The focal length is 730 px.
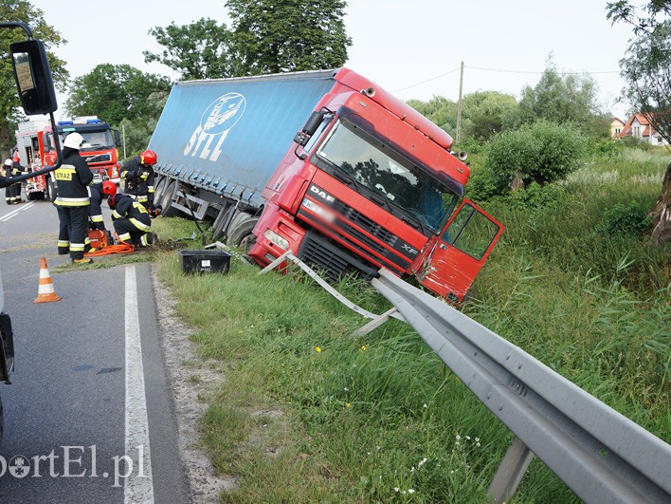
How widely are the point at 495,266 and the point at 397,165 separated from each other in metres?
2.84

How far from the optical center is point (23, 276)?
10.4 metres

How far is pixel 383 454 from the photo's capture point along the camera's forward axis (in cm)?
388

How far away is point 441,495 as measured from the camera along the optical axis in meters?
3.52

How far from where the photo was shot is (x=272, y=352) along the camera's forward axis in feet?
19.3

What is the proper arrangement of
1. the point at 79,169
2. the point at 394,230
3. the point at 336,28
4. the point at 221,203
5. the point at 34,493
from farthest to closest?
the point at 336,28 > the point at 221,203 > the point at 79,169 > the point at 394,230 > the point at 34,493

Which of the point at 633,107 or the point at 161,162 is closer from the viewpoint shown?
the point at 633,107

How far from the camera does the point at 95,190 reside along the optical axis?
12.9m

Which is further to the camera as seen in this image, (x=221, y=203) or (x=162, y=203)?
(x=162, y=203)

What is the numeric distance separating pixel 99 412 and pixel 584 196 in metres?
13.4

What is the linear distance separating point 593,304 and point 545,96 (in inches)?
1334

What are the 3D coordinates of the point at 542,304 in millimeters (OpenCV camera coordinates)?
(2376, 598, 8316)

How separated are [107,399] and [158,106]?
74272 millimetres

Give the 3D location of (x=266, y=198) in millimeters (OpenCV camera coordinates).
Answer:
(-1010, -780, 10669)

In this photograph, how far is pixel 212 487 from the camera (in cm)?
371

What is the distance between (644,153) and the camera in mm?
23589

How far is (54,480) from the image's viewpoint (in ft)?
12.7

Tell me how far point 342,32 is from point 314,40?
9.44ft

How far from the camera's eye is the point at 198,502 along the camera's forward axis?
3.56 m

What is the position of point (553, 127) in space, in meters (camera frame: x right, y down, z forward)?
(5.65, -3.21, 18.74)

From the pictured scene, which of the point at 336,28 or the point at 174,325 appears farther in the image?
the point at 336,28

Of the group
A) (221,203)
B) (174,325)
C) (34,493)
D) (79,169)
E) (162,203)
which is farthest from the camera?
(162,203)

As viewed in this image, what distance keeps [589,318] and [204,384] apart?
417cm
